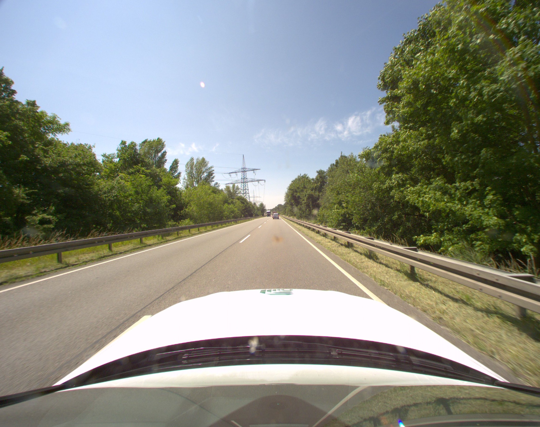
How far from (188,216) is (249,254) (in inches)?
941

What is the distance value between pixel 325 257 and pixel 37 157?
16382 millimetres

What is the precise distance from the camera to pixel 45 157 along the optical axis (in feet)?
39.5

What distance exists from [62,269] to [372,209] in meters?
15.6

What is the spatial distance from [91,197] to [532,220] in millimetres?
20552

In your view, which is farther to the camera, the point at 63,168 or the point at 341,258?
the point at 63,168

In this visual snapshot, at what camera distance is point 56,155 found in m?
12.1

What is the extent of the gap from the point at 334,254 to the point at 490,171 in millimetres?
5279

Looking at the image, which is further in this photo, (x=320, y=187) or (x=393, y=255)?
(x=320, y=187)

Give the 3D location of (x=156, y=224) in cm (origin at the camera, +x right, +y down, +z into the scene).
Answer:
(-1154, 120, 1985)

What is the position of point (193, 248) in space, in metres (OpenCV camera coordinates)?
(-3.77, 1.64, 9.43)

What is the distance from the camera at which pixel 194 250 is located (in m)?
8.65

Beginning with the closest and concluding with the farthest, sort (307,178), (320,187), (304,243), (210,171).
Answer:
(304,243)
(320,187)
(307,178)
(210,171)

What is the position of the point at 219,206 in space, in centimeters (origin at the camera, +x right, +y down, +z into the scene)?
(-1027, -105, 3807)

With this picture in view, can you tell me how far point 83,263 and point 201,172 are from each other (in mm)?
54277

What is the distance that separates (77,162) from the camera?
12404mm

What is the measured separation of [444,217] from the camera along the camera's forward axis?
24.4 ft

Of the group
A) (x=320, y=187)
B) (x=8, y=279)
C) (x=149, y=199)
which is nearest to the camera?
(x=8, y=279)

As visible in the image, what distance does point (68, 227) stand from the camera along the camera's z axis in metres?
11.9

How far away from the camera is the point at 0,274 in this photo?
5710mm

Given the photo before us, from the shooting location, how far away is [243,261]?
6.51 metres

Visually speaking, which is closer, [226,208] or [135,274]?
[135,274]

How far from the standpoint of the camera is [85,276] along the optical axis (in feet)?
17.0
